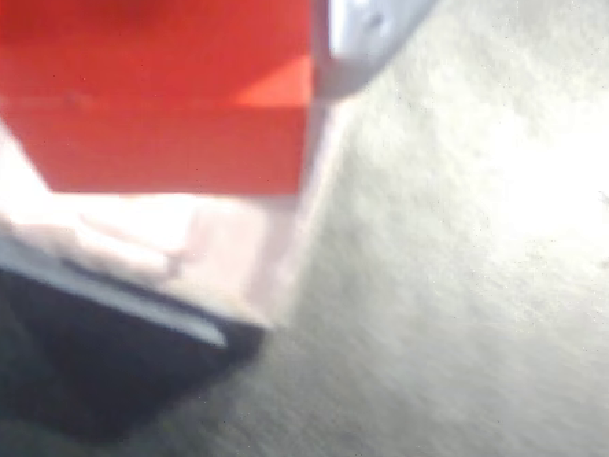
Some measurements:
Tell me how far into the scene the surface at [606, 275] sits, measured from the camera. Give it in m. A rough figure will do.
about 0.15 m

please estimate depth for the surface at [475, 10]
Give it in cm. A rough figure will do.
about 16 cm

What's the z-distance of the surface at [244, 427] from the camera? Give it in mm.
about 138 mm

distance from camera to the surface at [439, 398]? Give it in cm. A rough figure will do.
about 14 cm

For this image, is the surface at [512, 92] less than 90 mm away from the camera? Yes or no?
no

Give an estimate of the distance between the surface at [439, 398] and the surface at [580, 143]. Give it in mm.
about 51 mm

